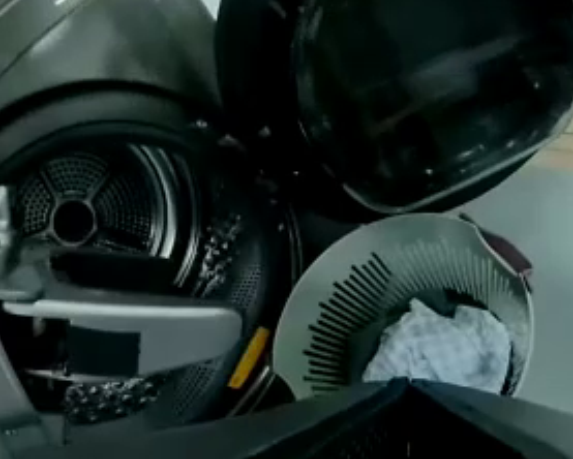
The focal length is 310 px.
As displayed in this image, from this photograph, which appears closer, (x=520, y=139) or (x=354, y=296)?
(x=520, y=139)

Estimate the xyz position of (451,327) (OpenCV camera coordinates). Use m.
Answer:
(0.230, 0.148, 0.394)

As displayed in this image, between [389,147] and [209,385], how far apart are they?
0.413m

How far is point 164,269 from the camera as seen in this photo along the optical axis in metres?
0.249

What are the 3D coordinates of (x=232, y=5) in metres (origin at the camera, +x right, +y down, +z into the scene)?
(-0.060, -0.192, 0.253)

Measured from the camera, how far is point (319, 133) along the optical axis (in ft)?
1.012

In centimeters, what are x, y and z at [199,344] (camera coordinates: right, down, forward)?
(-3.9, 4.8, 13.7)

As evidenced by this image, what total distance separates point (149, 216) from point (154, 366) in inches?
29.74

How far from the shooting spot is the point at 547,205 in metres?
0.547

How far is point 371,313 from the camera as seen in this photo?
57.4cm

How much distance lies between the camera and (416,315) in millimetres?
435

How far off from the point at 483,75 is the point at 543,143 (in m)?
0.132

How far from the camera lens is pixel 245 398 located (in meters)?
0.480

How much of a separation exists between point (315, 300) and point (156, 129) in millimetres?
324

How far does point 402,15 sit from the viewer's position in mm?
233

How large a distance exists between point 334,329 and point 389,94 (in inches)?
15.70

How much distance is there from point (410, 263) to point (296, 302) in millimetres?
206

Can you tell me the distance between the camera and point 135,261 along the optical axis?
235 mm

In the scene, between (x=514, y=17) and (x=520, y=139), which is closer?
(x=514, y=17)

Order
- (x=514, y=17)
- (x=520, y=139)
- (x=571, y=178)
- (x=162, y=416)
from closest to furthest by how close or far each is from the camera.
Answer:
(x=514, y=17) < (x=520, y=139) < (x=162, y=416) < (x=571, y=178)

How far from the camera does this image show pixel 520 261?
0.327 meters

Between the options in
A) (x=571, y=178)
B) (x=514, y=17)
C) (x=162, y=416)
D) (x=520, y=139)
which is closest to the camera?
(x=514, y=17)
